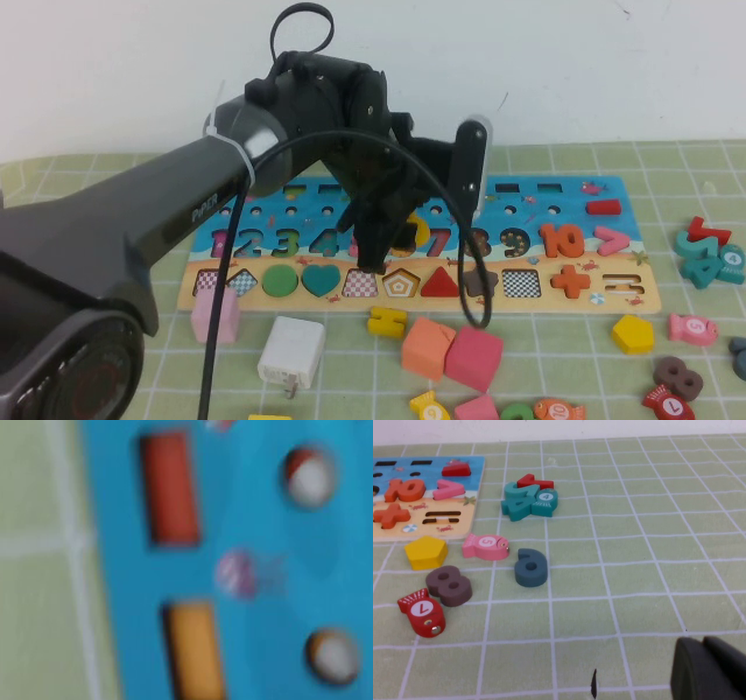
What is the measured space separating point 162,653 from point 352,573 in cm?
5.2

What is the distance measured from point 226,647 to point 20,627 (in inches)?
2.42

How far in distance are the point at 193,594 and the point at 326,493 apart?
41 millimetres

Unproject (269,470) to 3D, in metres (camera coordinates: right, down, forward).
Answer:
(0.017, -0.018, 0.179)

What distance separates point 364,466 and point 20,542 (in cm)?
9.5

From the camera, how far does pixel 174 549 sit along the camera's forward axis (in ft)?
0.64

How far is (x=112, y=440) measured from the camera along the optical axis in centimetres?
19.9

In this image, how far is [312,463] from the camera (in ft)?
0.57

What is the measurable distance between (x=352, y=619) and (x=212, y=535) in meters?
0.04

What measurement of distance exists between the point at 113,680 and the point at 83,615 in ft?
0.06

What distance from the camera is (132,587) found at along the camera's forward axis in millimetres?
205

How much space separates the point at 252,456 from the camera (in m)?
0.18

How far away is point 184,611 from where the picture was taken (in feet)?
0.65

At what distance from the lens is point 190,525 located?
192mm

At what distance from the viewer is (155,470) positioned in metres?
0.19

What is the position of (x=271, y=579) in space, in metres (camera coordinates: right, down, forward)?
(0.018, 0.004, 0.184)

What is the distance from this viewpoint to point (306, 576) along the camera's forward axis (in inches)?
7.05

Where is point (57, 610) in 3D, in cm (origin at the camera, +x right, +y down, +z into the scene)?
(-3.1, 1.2, 22.1)
